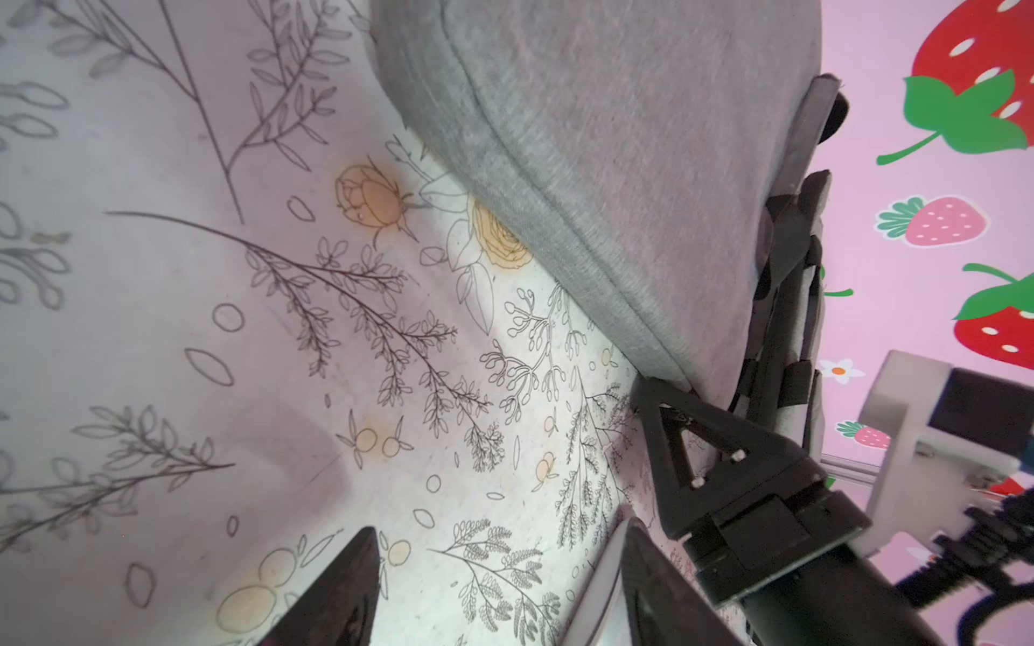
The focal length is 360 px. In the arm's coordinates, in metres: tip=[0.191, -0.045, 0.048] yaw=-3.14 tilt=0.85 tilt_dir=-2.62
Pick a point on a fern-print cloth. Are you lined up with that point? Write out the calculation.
Fern-print cloth: pixel (299, 357)
Spot straight below the gripper: (424, 482)
Offset right in the image ≈ -0.036 m
Offset up in the image ≈ 0.045 m
Image right, in the arm's axes = (cos(yaw), sin(yaw)) = (cos(-3.14), sin(-3.14)) = (-1.000, -0.002)
Image up, in the arm's axes = (-sin(yaw), cos(yaw)) = (0.002, -1.000)
Move = offset right × image right + offset up × image up = -0.036 × (-1.000, -0.002) + 0.045 × (0.002, -1.000) = (0.036, -0.045) m
New position = tip + move = (0.191, -0.045) + (0.036, -0.045) = (0.227, -0.090) m
Distance to move = √(0.036² + (-0.045)²) = 0.058 m
Lined up (within 0.02 m)? 0.058 ≥ 0.02, so no
